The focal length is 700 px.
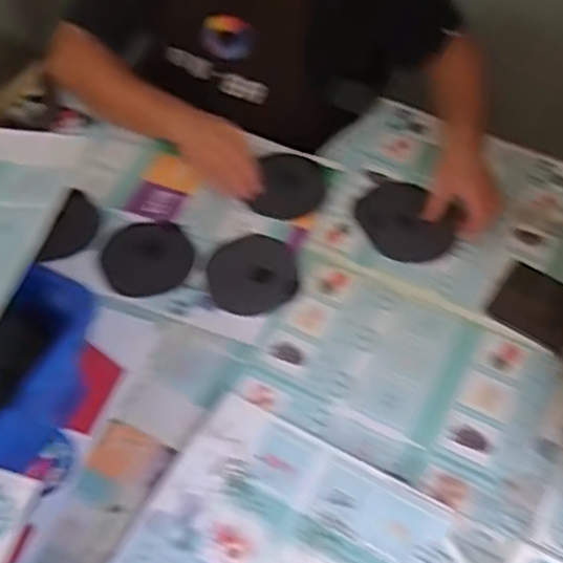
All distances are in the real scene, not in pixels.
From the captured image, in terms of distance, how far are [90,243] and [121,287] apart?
0.106m

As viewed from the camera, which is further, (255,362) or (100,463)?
(255,362)

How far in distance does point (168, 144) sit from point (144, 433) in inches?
21.41

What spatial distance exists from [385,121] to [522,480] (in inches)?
26.90

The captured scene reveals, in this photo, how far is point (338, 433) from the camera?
896mm

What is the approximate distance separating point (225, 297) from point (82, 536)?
0.388m

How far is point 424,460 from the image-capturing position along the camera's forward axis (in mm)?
883

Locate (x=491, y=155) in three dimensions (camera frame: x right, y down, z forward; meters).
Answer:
(0.354, -0.211, 1.202)

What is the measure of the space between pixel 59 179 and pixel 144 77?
1.652 feet

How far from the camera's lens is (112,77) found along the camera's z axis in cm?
131.6

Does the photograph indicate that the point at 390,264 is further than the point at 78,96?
No

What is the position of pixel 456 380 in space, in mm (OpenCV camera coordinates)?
(236, 133, 943)

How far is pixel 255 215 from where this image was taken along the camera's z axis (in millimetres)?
1124

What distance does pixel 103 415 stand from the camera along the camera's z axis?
0.906 metres

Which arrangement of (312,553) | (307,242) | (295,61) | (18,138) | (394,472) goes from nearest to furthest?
(312,553)
(394,472)
(18,138)
(307,242)
(295,61)

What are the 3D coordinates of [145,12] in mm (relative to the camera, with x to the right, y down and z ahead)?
(-241, -474, 1254)

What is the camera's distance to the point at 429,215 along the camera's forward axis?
3.706ft

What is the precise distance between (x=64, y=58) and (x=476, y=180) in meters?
0.766

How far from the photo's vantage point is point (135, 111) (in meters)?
1.327

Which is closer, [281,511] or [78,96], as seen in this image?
[281,511]

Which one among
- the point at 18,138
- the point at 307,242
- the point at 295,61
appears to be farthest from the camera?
the point at 295,61

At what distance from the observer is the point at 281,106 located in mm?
1263

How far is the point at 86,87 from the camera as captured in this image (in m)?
1.325
